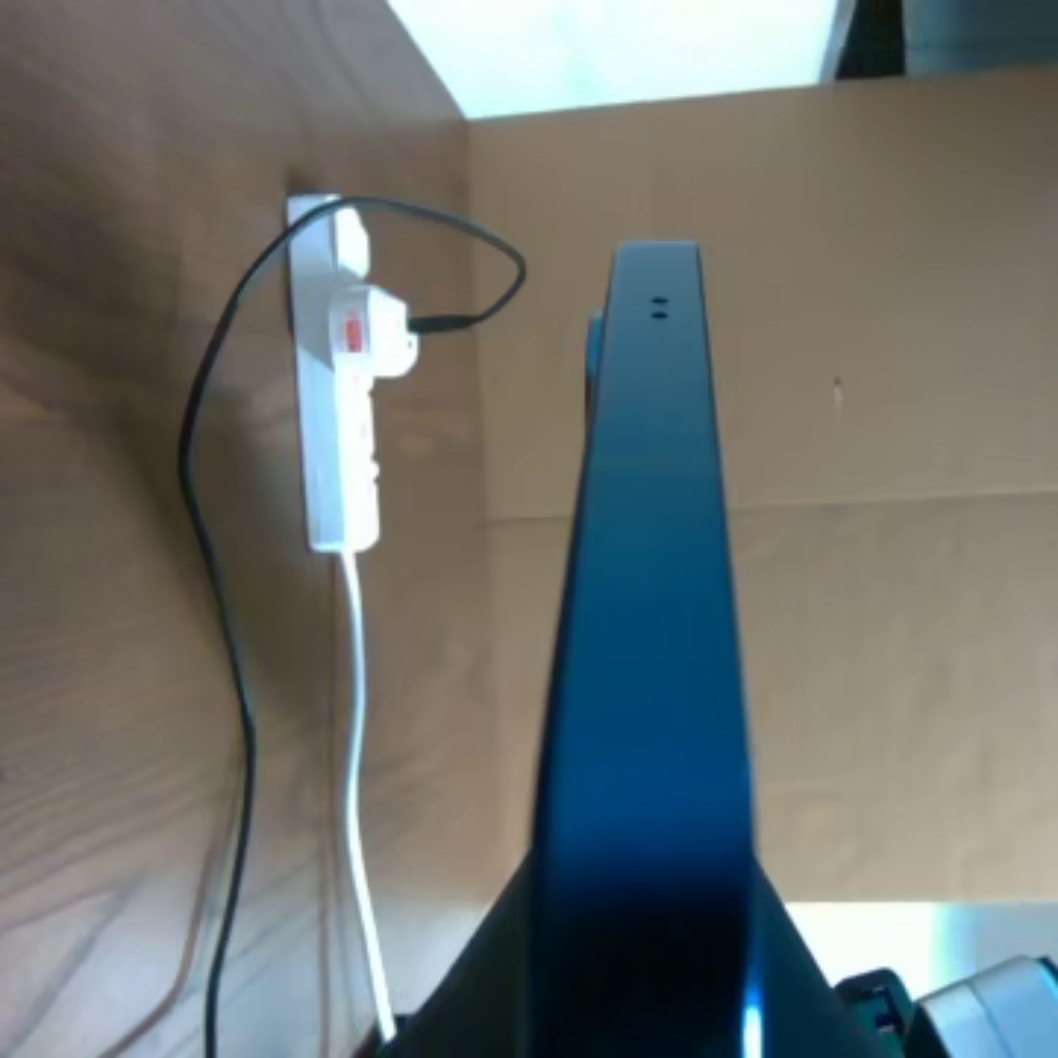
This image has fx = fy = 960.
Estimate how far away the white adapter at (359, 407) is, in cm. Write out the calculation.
Actual size: about 19.9 cm
Edges: (345, 209), (369, 546)
Size in the image = sqrt((369 - 345)^2 + (546 - 209)^2) = 338 px
Depth = focal length * actual size / size in the image = 960 * 19.9 / 338 = 56.5 cm
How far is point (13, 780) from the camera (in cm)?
31.7
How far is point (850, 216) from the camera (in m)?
0.902
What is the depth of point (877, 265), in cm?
90.1
